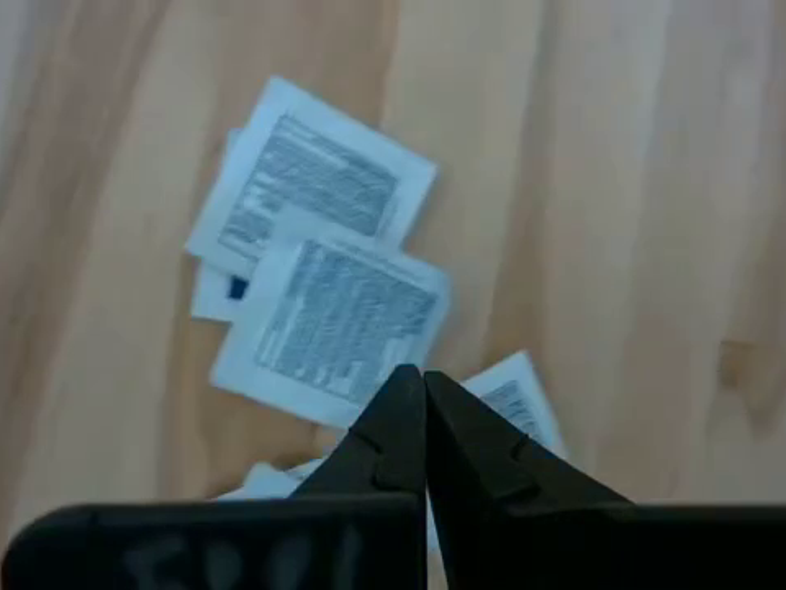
### Would the hand remain short of the white packet at (311, 163) following a 3 cm forward move along its axis?
1. No
2. Yes
2

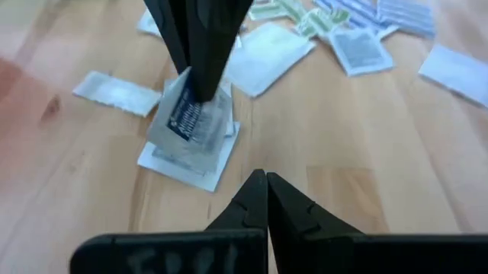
### Would the hand remain short of the plain white packet at (273, 49) following a 23 cm forward move along its axis?
1. Yes
2. No
2

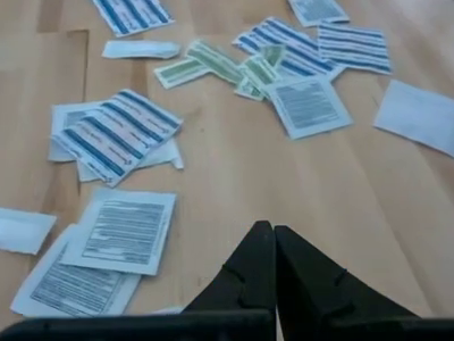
### Would the hand remain short of the striped packet at (133, 11) following a 46 cm forward move along its axis?
1. Yes
2. No
2

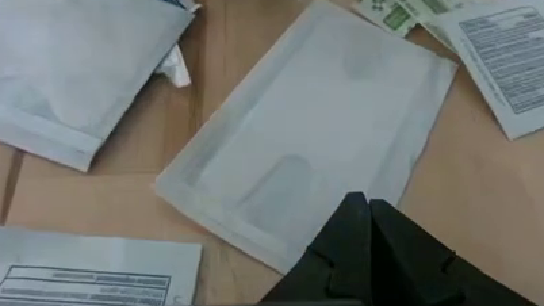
### Would the hand remain short of the plain white packet at (315, 134) following a 1 cm forward move along its axis?
1. No
2. Yes
2

